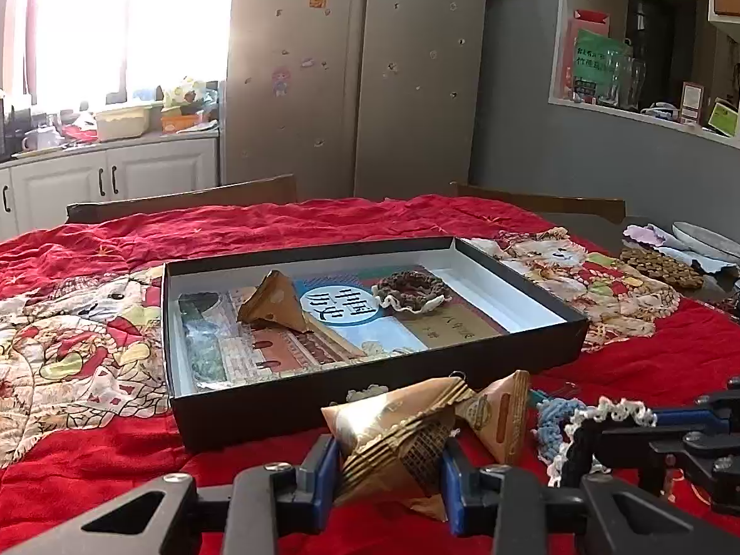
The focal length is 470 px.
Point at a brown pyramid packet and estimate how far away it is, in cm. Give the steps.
Position in the image: (494, 412)
Opposite edges: (488, 386), (523, 443)
Size in the image = sqrt((523 - 488)**2 + (443 - 386)**2) = 67 px
Actual size ~ 4.2 cm
Depth = focal length * actual size / size in the image = 470 * 4.2 / 67 = 29.5 cm
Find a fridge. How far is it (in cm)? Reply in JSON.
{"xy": [355, 39], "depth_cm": 133.1}
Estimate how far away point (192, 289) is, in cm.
41.4
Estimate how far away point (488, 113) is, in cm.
162.8
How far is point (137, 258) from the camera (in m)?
0.51
